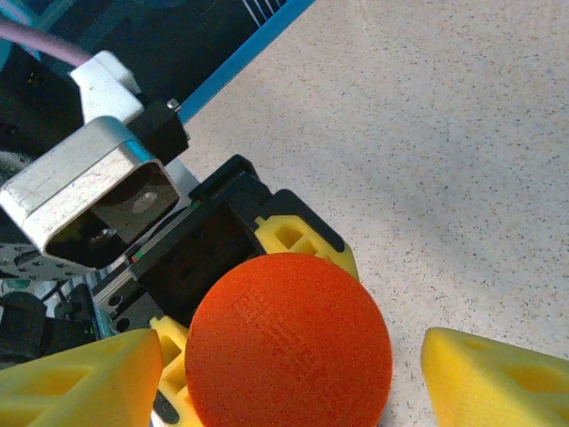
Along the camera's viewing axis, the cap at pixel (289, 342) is 81 millimeters out.
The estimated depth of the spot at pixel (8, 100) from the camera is 155 millimeters.
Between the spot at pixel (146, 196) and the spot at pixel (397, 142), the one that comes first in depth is the spot at pixel (146, 196).
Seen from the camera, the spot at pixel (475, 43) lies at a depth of 438 millimeters.
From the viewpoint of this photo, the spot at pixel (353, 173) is 440 millimeters away.
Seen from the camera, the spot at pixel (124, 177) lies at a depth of 100 millimeters.
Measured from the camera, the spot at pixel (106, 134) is 102 millimeters away.
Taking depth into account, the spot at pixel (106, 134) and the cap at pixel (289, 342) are 79 millimeters apart.
